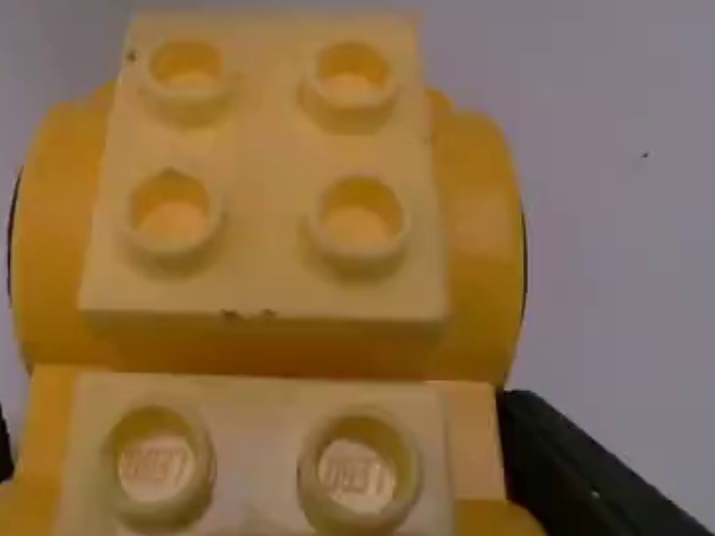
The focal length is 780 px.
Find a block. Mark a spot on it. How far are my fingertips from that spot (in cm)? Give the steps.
Where the fingertips would meet: pixel (254, 439), depth ≈ 9.5 cm
Block: pixel (226, 499), depth ≈ 5.9 cm
Ahead = object depth - fingertip depth = 5.9 - 9.5 = -3.6 cm
Right of the fingertips ≈ -0.2 cm
Down from the fingertips ≈ -0.8 cm
Total distance = sqrt(ahead^2 + right^2 + down^2) = sqrt((-3.6)^2 + (-0.2)^2 + (-0.8)^2) = 3.7 cm
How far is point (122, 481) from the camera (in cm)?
6.1
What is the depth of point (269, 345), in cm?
6.5
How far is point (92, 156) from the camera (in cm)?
8.2
